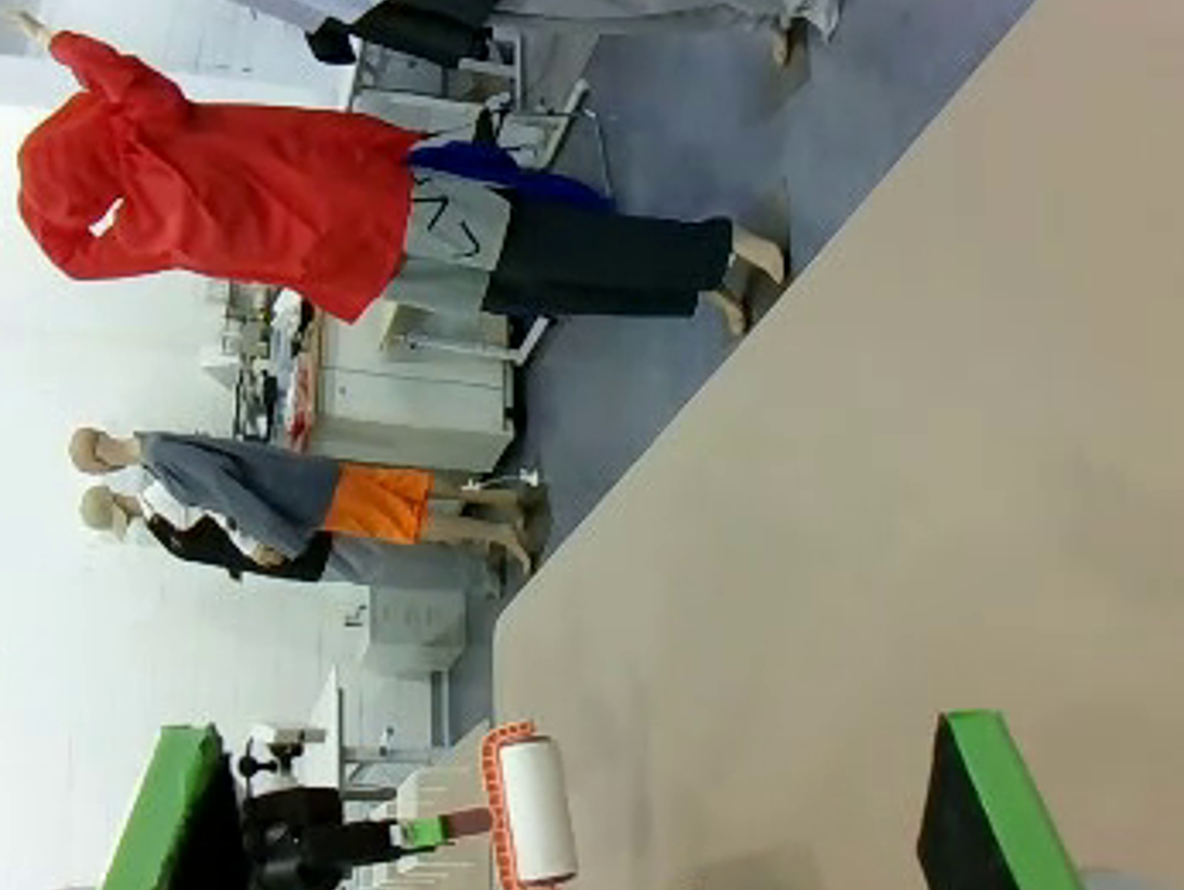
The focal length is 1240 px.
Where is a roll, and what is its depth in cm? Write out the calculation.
Position in the image: (535, 782)
Endpoints: (526, 741), (547, 880)
Apparent size = √((547 − 526)² + (880 − 741)²) = 141 px
Physical size ≈ 10.3 cm
Depth = focal length × physical size ÷ apparent size = 1240 × 10.3 ÷ 141 = 90.6 cm
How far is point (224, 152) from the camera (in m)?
2.453
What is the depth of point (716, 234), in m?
2.691
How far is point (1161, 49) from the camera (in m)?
0.454
